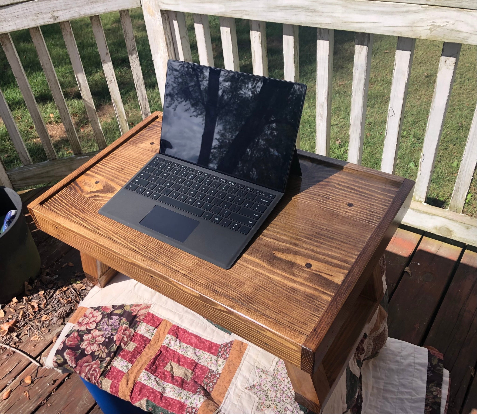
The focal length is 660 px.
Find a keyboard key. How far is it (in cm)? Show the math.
Location: (182, 205)
Edge pixels: (160, 198), (202, 213)
Size in pixels = √((202 − 160)² + (213 − 198)²) = 45 px
Real size ≈ 8.6 cm
Distance from the camera = focal length × real size ÷ size in pixels = 660 × 8.6 ÷ 45 = 126.1 cm
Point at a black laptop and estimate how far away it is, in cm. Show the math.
Location: (213, 162)
Edge pixels: (165, 242), (265, 77)
Size in pixels = √((265 − 165)² + (242 − 77)²) = 193 px
Real size ≈ 37.9 cm
Distance from the camera = focal length × real size ÷ size in pixels = 660 × 37.9 ÷ 193 = 129.6 cm
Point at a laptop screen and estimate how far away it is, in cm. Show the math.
Location: (232, 122)
Edge pixels: (164, 97), (293, 144)
Size in pixels = √((293 − 164)² + (144 − 97)²) = 137 px
Real size ≈ 27.1 cm
Distance from the camera = focal length × real size ÷ size in pixels = 660 × 27.1 ÷ 137 = 130.6 cm
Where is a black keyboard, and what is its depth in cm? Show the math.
Location: (202, 194)
Edge pixels: (137, 175), (263, 212)
Size in pixels = √((263 − 137)² + (212 − 175)²) = 131 px
Real size ≈ 26.0 cm
Distance from the camera = focal length × real size ÷ size in pixels = 660 × 26.0 ÷ 131 = 131.0 cm
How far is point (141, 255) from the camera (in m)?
1.222
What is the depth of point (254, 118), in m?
1.276
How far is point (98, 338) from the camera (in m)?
1.415
